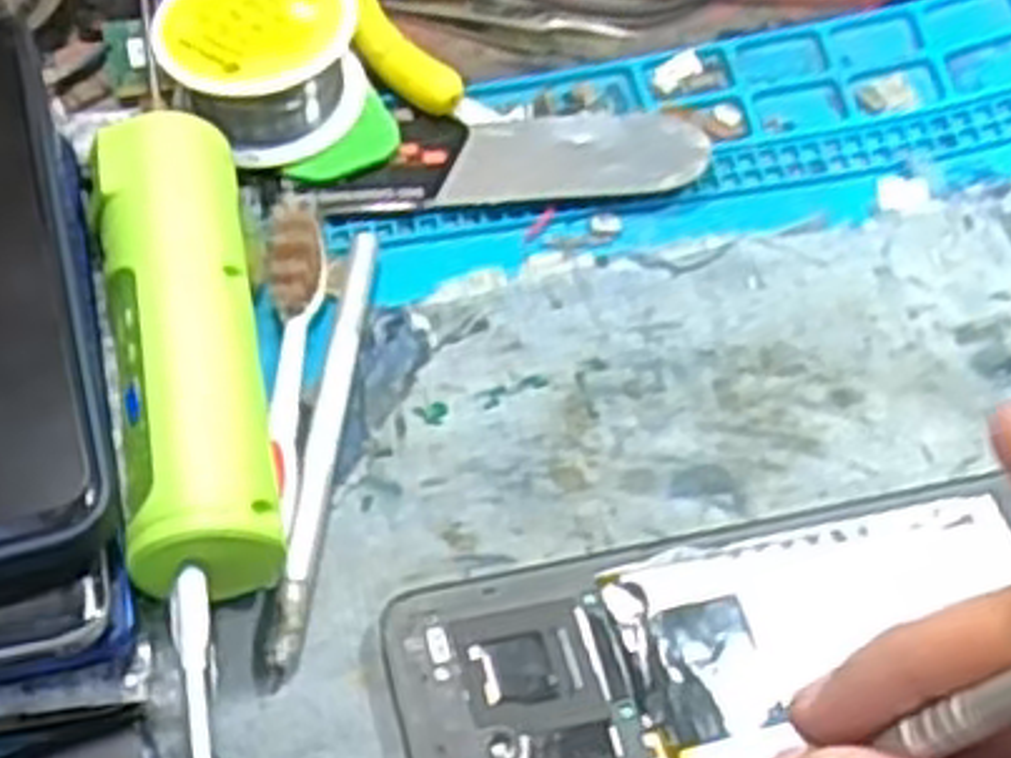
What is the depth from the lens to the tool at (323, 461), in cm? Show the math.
Edge pixels: (367, 232), (274, 689)
Physical span parallel to the image plane ≈ 11.4 cm
Apparent span = √((367 − 274)² + (689 − 232)²) = 466 px
Focal length ≈ 1450 px
Distance = focal length × physical span ÷ apparent span = 1450 × 11.4 ÷ 466 = 35.5 cm
